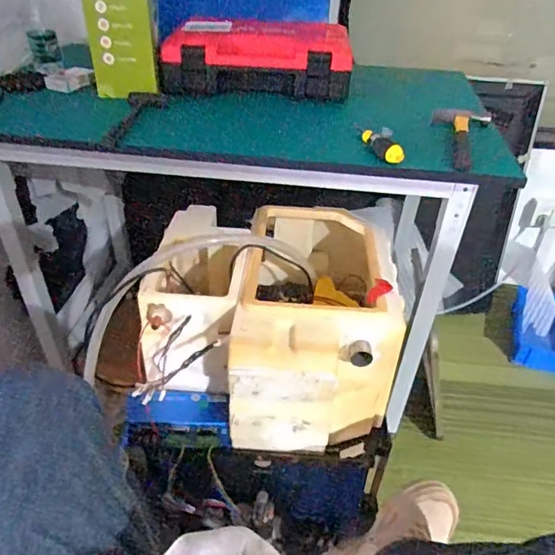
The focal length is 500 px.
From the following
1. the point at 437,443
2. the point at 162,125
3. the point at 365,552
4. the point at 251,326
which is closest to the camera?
the point at 251,326

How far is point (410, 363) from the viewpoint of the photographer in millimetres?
1066

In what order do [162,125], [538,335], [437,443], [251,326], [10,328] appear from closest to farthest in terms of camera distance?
1. [251,326]
2. [162,125]
3. [10,328]
4. [437,443]
5. [538,335]

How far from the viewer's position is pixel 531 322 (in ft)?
4.84

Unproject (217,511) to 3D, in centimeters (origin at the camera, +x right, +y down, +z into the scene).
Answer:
(-9.0, 35.2, 74.8)

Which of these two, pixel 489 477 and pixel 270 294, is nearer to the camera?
pixel 270 294

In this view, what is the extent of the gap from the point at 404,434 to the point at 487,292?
0.57 m

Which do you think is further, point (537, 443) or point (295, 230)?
point (537, 443)

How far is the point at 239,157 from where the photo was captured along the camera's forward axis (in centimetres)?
100.2

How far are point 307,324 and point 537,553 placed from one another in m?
0.35

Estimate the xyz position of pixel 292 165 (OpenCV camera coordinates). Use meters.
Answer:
(0.030, -0.229, 1.010)

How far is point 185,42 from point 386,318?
66.1 cm

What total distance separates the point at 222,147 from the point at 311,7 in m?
0.51

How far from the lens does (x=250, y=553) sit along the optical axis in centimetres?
38.6

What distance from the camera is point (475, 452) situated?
1200 millimetres

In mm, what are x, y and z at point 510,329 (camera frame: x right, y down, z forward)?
(704, 158, 1500)

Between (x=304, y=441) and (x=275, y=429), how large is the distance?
0.05m

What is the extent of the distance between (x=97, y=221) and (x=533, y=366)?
1.33 m

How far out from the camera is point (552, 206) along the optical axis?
1556 mm

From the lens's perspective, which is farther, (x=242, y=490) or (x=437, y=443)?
(x=437, y=443)

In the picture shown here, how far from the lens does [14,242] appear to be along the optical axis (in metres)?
1.01

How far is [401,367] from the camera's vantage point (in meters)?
1.07

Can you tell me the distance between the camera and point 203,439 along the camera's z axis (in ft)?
2.39
